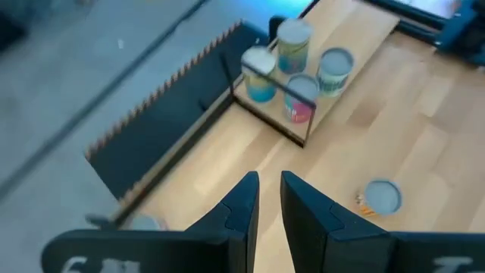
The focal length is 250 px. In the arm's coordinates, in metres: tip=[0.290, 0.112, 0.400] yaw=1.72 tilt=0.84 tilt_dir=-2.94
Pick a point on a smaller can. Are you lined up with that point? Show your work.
Smaller can: pixel (258, 57)
Going straight down, the gripper lands at: (264, 248)
Gap right in the image ≈ 0.001 m
Gap up in the image ≈ 0.329 m
Image right, in the arm's axes = (cos(yaw), sin(yaw)) = (cos(1.72), sin(1.72)) = (-0.149, 0.989)
Image up, in the arm's axes = (-sin(yaw), cos(yaw)) = (-0.989, -0.149)
Move = gap right * image right + gap up * image up = 0.001 * (-0.149, 0.989) + 0.329 * (-0.989, -0.149) = (-0.326, -0.048) m
Target = tip + move = (0.290, 0.112) + (-0.326, -0.048) = (-0.036, 0.064) m
Distance to move = sqrt((-0.326)^2 + (-0.048)^2) = 0.330 m
Lined up (within 0.02 m)? 0.330 >= 0.02, so no
